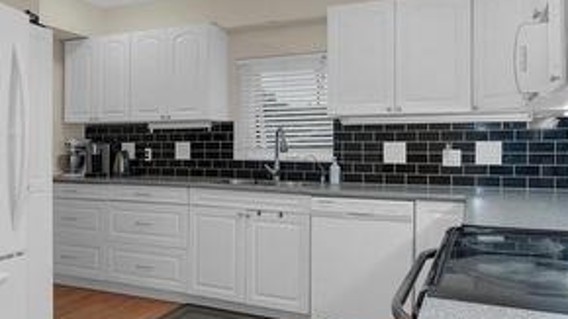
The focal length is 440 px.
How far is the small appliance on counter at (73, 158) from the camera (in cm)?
393.9
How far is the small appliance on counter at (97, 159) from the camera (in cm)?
391.0
